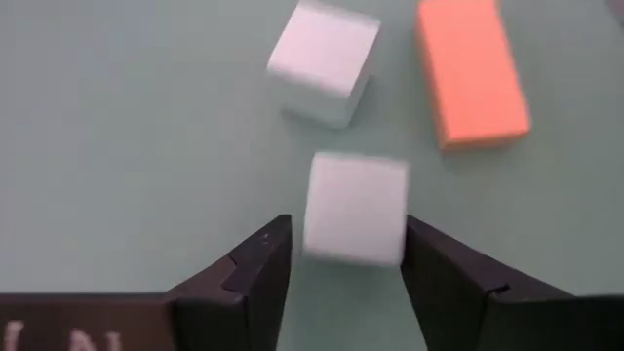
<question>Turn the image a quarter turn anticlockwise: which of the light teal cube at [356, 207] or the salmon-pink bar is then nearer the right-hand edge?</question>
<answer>The light teal cube</answer>
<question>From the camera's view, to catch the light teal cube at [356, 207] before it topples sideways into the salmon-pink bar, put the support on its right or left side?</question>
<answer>Right</answer>
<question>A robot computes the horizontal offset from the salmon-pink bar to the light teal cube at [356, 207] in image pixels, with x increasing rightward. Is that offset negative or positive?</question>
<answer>Negative</answer>
